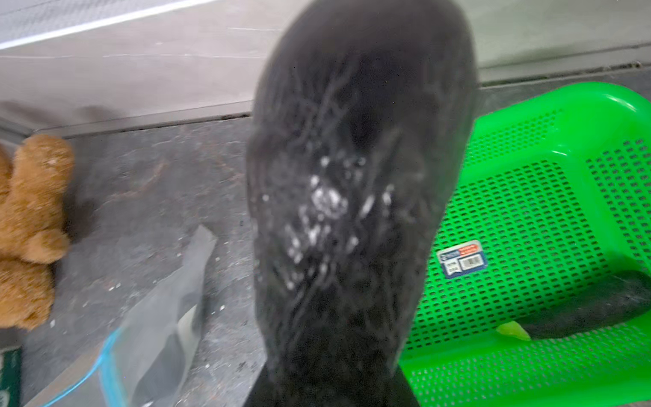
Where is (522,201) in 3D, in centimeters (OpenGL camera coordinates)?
(25.7, 0.3, -36.6)

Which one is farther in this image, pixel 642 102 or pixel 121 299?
pixel 121 299

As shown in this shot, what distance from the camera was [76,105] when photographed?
538mm

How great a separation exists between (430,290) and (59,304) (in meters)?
0.620

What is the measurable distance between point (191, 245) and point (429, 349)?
38.1cm

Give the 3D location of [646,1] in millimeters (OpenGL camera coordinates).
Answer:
(367, 214, -305)

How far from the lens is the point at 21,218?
48.6 centimetres

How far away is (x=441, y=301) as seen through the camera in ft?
1.214

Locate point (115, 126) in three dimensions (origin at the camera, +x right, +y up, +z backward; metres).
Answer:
(-0.411, 0.143, -0.569)

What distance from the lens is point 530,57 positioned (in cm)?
39.3

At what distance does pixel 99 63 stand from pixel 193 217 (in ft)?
0.821

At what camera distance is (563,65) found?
394mm

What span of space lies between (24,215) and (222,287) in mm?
353

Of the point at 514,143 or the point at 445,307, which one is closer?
the point at 514,143

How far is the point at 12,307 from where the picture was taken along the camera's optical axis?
1.576 ft

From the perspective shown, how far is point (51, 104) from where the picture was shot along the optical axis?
53.5cm

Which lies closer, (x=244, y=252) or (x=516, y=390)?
(x=516, y=390)

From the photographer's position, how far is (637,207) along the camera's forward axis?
30.0cm

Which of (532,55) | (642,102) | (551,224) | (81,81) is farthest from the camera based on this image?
(81,81)

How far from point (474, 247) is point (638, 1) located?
1.049 ft

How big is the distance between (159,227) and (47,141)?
0.671 feet

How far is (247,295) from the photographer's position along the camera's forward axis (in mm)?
441

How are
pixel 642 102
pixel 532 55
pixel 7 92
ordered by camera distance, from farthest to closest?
pixel 7 92 → pixel 532 55 → pixel 642 102
